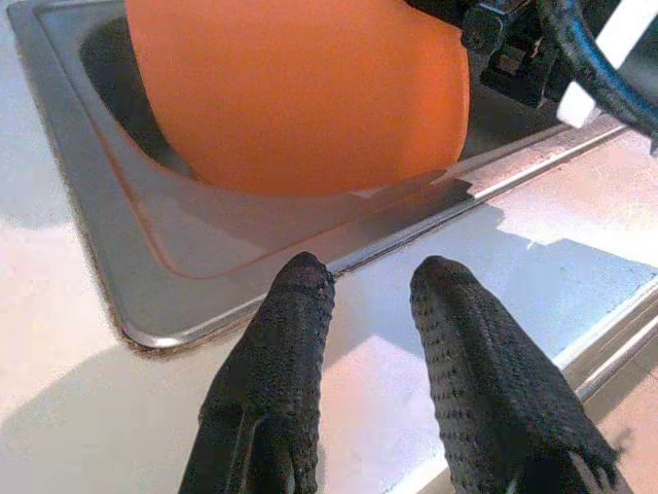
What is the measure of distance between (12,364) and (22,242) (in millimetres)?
60

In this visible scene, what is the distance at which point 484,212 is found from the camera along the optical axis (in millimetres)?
185

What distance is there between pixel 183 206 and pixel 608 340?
17.7 centimetres

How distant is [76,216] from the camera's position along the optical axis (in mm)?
179

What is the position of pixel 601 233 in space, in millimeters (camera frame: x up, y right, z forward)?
(7, 119, 183)

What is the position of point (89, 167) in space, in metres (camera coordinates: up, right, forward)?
(0.040, -0.119, 0.200)

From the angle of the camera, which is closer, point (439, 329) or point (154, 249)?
point (439, 329)

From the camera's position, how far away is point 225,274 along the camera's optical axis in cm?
14.8

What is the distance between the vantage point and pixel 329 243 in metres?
0.164

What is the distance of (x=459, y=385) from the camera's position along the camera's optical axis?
67 mm

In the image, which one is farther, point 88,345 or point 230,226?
point 230,226

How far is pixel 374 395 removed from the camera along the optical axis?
0.412 ft

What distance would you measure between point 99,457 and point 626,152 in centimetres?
27.8

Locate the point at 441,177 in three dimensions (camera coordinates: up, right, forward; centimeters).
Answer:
(3.5, 5.3, 20.3)

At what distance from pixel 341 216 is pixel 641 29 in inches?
4.50

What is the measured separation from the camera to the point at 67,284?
15.1cm

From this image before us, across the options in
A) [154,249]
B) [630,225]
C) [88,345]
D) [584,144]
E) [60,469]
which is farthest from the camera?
[584,144]

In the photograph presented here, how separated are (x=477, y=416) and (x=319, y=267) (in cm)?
4.6

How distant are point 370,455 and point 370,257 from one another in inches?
2.85

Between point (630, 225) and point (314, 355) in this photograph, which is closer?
point (314, 355)

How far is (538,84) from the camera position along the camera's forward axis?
14.0cm

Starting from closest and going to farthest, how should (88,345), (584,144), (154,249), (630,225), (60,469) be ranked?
(60,469)
(88,345)
(154,249)
(630,225)
(584,144)

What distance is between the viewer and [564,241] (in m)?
0.178
